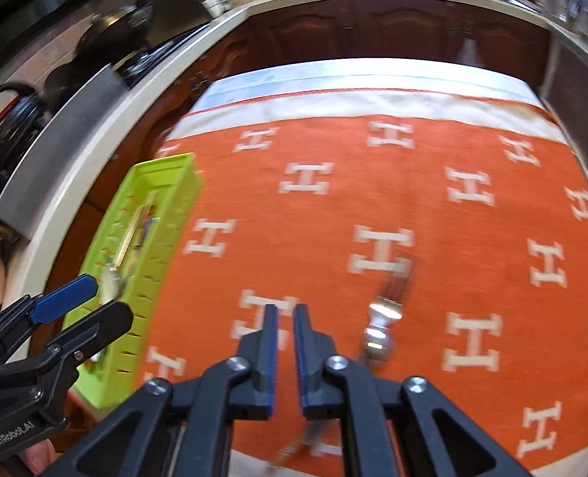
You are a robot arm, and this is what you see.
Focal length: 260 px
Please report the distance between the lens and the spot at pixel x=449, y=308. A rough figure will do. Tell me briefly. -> Somewhere near 172 millimeters.
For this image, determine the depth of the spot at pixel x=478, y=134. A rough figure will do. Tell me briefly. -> Around 242 millimeters.
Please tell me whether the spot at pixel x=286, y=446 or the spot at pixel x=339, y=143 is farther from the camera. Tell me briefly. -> The spot at pixel x=339, y=143 lies farther out.
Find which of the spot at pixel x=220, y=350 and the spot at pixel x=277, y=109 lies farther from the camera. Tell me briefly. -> I think the spot at pixel x=277, y=109.
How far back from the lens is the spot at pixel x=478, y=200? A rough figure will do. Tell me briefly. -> Maybe 206 millimeters.
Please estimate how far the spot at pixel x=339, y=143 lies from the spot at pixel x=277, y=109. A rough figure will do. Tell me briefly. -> 132 millimeters
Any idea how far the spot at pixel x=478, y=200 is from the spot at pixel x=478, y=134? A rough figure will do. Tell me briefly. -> 109 millimeters
